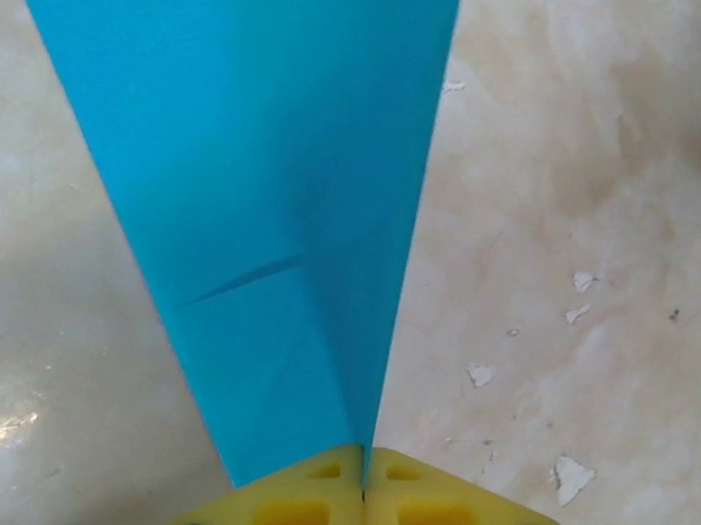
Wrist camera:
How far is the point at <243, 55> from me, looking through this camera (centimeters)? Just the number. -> 11.9
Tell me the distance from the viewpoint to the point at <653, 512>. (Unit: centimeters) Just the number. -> 15.3
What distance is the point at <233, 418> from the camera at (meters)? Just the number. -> 0.107
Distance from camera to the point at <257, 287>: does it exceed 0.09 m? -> yes
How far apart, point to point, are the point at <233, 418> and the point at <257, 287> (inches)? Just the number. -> 1.1
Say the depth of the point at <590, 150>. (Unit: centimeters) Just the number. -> 16.5
